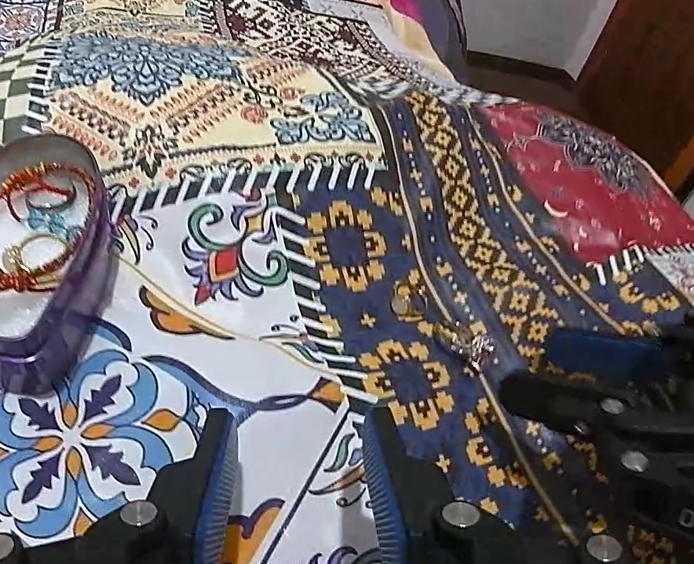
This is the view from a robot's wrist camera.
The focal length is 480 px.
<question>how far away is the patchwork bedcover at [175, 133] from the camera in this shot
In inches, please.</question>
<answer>Approx. 8.1 inches</answer>
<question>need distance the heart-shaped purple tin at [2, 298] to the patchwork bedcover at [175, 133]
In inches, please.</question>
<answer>Approx. 4.5 inches</answer>
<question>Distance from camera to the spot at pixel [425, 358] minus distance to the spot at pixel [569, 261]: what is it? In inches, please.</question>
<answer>Approx. -1.7 inches</answer>
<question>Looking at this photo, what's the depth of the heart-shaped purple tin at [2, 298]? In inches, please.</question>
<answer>Approx. 5.0 inches</answer>
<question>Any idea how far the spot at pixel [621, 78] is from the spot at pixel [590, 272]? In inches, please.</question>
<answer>Approx. 76.4 inches</answer>
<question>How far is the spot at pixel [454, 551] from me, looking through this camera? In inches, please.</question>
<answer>Approx. 2.7 inches</answer>
